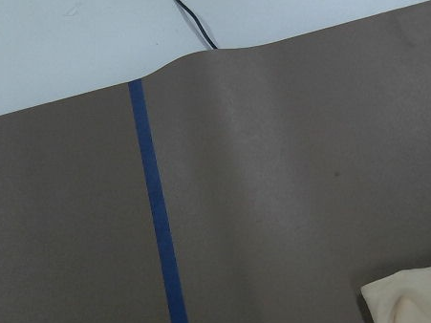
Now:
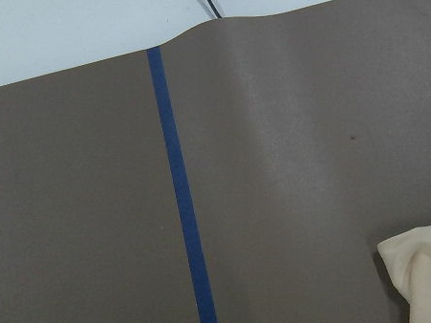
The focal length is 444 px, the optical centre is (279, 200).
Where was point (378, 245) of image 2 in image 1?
[362, 288]
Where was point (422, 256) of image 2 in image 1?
[407, 301]
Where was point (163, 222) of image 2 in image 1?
[143, 263]
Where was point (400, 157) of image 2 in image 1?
[386, 195]
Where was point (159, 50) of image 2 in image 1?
[141, 82]
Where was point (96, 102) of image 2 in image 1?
[78, 137]
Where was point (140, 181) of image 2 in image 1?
[119, 219]
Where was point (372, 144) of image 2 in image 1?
[357, 182]
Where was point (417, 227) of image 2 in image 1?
[401, 271]
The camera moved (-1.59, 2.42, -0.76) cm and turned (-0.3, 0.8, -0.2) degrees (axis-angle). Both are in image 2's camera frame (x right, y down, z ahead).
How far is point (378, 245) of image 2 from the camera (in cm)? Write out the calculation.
Match in image 1: (362, 288)
Lens distortion: small
Corrected for the turn = (362, 288) rotated by (0.3, -0.8, 0.2) degrees = (355, 286)
Parallax in y = 286 - 245 = 41 px
Pixels from centre = 286 - 200 = 86 px
Depth = (focal length * move down - pixels from centre * move ahead) / parallax = (444 * 2.42 - 86 * (-0.76)) / 41 = (1074.48 - (-65.36)) / 41 = 1139.84 / 41 = 27.8 cm
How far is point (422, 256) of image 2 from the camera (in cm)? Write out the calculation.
Match in image 1: (407, 301)
Lens distortion: small
Corrected for the turn = (407, 301) rotated by (0.3, -0.8, 0.2) degrees = (400, 299)
Parallax in y = 299 - 256 = 43 px
Pixels from centre = 299 - 200 = 99 px
Depth = (focal length * move down - pixels from centre * move ahead) / parallax = (444 * 2.42 - 99 * (-0.76)) / 43 = (1074.48 - (-75.24)) / 43 = 1149.72 / 43 = 26.7 cm
